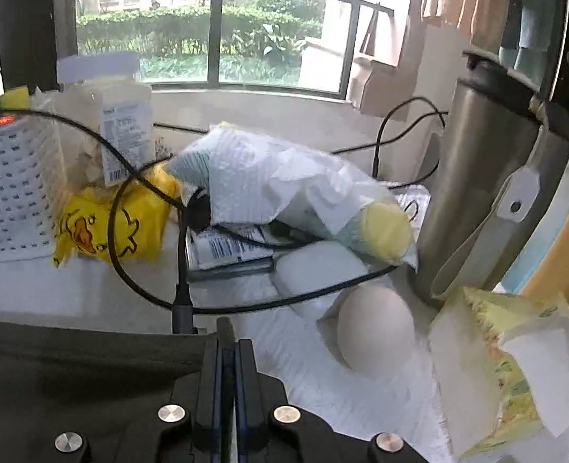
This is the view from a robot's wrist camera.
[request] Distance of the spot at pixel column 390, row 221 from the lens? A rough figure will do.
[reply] The camera is 217 millimeters from the spot at pixel column 390, row 221.
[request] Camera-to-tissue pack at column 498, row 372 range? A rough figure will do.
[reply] The depth is 126 millimeters.
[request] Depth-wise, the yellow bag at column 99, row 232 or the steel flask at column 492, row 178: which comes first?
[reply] The closer one is the steel flask.
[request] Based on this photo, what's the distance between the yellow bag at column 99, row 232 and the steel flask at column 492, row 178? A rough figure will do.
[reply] About 240 millimeters, straight-line.
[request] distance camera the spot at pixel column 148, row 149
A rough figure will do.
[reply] I'd estimate 226 millimeters.
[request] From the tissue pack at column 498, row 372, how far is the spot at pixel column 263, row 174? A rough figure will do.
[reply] Roughly 167 millimeters in a straight line.
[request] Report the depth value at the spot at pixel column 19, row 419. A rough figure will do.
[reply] About 99 millimeters.
